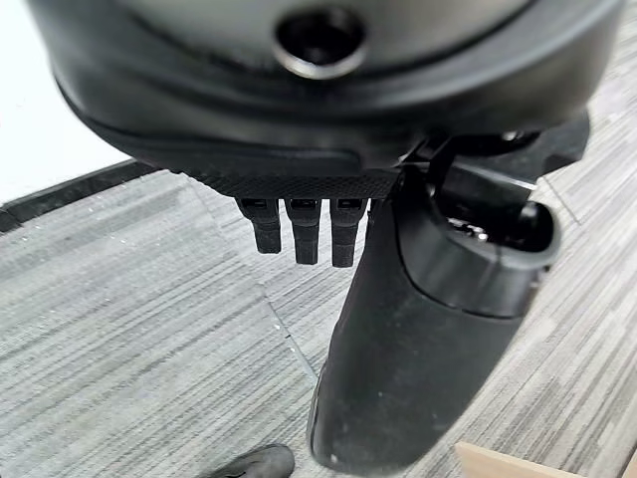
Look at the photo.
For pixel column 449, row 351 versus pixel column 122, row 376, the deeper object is pixel column 122, row 376.
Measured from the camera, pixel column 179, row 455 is 496 millimeters away.
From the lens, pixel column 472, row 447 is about 555 millimeters away.
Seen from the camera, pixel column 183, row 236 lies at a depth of 602 millimeters.
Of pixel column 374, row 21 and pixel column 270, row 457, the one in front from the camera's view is pixel column 374, row 21.
